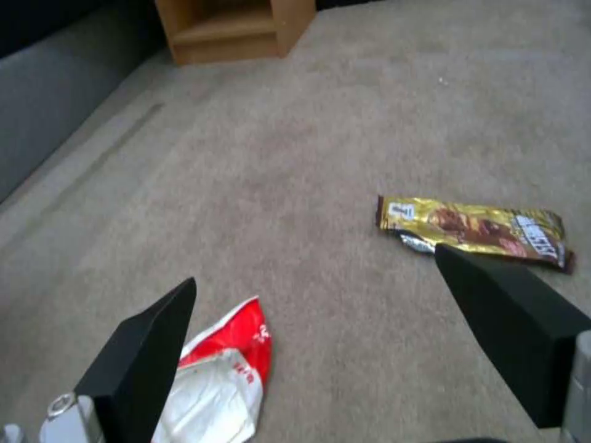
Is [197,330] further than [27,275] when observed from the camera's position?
No

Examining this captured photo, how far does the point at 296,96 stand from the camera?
67.6 centimetres

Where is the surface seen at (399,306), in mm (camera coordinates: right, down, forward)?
(111, 72, 323)

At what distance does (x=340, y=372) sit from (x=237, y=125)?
0.471 m

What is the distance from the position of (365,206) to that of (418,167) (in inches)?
3.97

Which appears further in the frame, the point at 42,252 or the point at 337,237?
the point at 42,252

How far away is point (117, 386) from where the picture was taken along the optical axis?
0.253ft

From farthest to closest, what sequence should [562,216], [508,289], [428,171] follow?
[428,171] → [562,216] → [508,289]

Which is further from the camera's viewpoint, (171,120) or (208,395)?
(171,120)

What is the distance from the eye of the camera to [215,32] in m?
0.888

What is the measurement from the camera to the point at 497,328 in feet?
0.309

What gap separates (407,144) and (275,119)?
0.271 metres

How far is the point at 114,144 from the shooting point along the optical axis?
0.719 metres

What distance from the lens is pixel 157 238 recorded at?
47.4 cm

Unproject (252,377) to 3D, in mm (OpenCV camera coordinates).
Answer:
(-41, 116, 289)

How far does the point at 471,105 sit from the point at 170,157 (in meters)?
0.572

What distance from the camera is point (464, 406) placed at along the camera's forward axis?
0.835ft

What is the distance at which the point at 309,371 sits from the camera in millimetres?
300

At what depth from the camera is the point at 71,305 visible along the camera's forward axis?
424 mm

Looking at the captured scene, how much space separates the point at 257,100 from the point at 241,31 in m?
0.249

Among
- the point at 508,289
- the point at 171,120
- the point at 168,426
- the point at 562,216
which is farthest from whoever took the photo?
the point at 171,120

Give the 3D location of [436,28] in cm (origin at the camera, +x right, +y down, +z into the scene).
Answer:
(35.1, -35.1, 74.8)

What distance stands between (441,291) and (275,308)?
0.183 m
